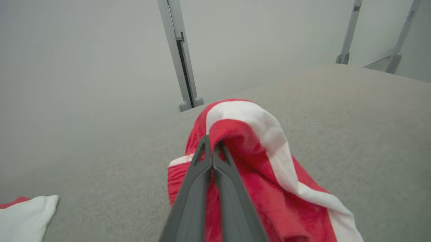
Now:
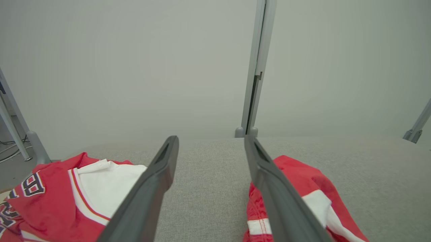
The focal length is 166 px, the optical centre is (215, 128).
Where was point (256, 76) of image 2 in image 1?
[178, 40]
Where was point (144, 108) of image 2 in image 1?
[56, 117]
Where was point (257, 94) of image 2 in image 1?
[187, 60]
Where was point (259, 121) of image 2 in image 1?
[201, 89]
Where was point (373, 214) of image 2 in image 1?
[324, 150]
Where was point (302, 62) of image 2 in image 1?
[223, 9]
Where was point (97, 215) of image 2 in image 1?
out of view
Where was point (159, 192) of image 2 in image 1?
on the gripper
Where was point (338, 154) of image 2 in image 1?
[278, 97]
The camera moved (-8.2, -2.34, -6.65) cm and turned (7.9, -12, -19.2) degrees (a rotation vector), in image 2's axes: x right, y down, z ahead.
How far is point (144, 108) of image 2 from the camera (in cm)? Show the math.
Match in image 1: (56, 117)
Lens distortion: too large to triangulate
Estimated depth: about 72.5 cm
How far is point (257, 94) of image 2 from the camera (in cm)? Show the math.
Match in image 1: (187, 60)
Lens distortion: small
Corrected for the turn = (187, 60) rotated by (-7.9, 12, 19.2) degrees = (241, 86)
Shift in x = 241 - 257 = -16 px
Pixels from centre = 241 - 215 = 26 px
Depth = (focal length * move right - pixels from centre * move ahead) / shift = (166 * (-8.2) - 26 * (-6.65)) / (-16) = (-1361.2 - (-172.9)) / (-16) = -1188.3 / (-16) = 74.3 cm
